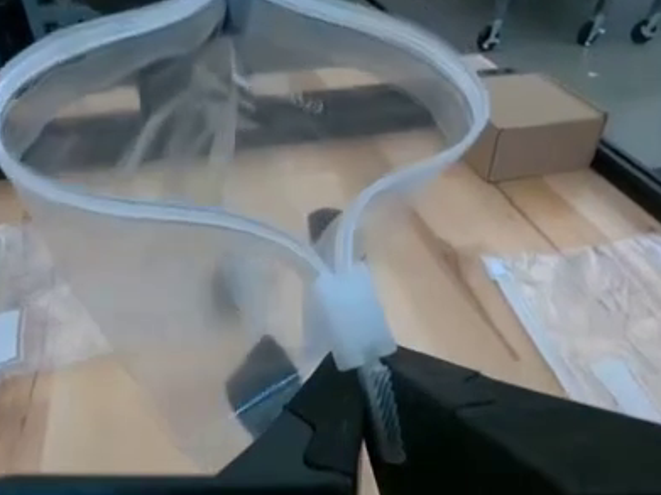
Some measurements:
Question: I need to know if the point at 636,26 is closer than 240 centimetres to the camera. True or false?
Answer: false

